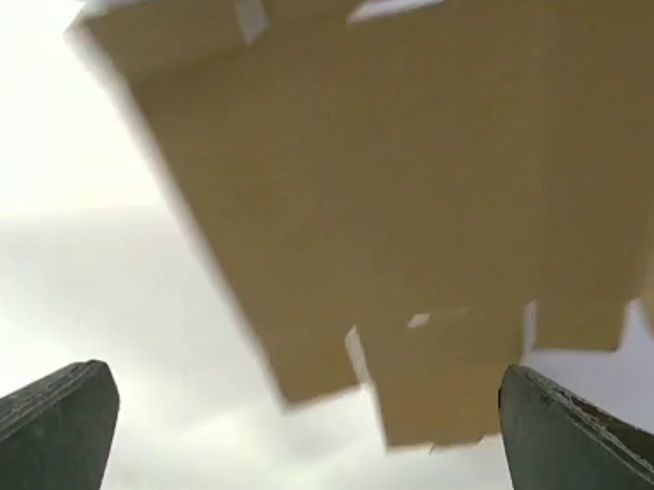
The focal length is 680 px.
Question: From where this photo was taken, how far away is the sheet located at (492, 137)? Reply in plain English.
Answer: The sheet located at (492, 137) sits about 9.4 inches away.

Question: Estimate the distance that separates the spot at pixel (37, 468) and the sheet located at (492, 137). Reply in plain English.
Answer: My estimate is 7.2 inches.

Question: How far is the spot at pixel (483, 142) away from the spot at pixel (442, 423)? Reply in plain English.
Answer: It comes to 7.8 inches.

Question: Estimate the camera's range to the spot at pixel (166, 56). Reply in plain English.
Answer: It's 8.1 inches away.

Question: In this picture, how far from the camera is the spot at pixel (464, 416)? Reply in plain English.
Answer: That's 14.9 inches.

Question: Can you tell me whether the spot at pixel (85, 241) or the spot at pixel (618, 26) is closer to the camera? Reply in plain English.
Answer: The spot at pixel (618, 26), it seems.

Question: The spot at pixel (442, 423) and the spot at pixel (37, 468): which is further from the camera? Reply in plain English.
Answer: The farther one is the spot at pixel (442, 423).

Question: How much distance lies between the spot at pixel (464, 416) and the spot at pixel (166, 56), point to point? Reply in plain English.
Answer: Somewhere around 10.3 inches.

